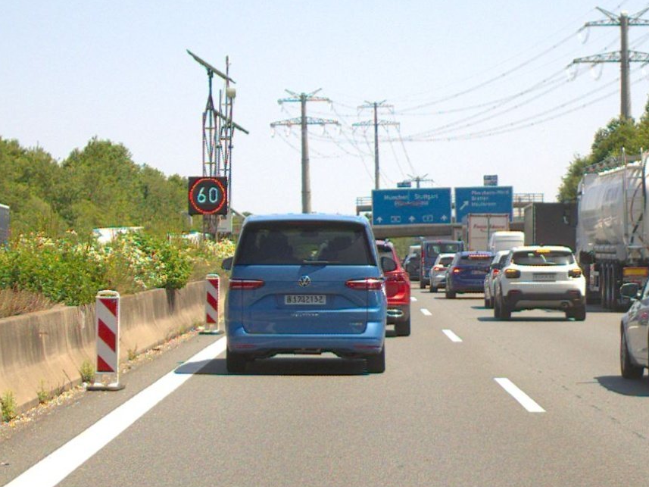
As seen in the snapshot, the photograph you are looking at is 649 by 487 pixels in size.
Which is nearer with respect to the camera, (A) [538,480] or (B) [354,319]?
(A) [538,480]

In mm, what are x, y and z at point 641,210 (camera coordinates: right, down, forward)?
(7501, -769, 61409)

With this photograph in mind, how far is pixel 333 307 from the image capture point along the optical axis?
97.6ft

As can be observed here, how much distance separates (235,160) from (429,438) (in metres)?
55.4

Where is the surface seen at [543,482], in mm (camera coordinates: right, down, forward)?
(1386, 1504, 16410)

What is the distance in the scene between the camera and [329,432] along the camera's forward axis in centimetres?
2062

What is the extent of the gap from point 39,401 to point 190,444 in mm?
3034

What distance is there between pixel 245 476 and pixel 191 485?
0.65m

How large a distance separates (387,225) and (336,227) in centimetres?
59

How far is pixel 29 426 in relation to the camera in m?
21.2

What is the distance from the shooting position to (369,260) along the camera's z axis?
29.8 m

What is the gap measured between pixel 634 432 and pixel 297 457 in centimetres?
352

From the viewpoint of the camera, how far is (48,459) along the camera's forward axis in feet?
59.3

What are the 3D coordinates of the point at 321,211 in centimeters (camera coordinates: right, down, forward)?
(-4, -37, 3027)

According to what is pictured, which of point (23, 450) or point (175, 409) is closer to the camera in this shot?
point (23, 450)

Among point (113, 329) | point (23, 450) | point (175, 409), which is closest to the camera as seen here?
point (23, 450)

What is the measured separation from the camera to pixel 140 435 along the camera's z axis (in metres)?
20.1

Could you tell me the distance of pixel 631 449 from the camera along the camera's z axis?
62.2 ft

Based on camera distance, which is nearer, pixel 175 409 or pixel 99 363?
pixel 175 409

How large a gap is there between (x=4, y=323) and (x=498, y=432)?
4415mm

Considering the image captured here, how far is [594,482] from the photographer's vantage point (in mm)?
16442

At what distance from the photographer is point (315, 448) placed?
18962 mm

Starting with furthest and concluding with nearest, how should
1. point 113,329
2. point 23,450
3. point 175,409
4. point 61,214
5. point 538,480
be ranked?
1. point 61,214
2. point 113,329
3. point 175,409
4. point 23,450
5. point 538,480
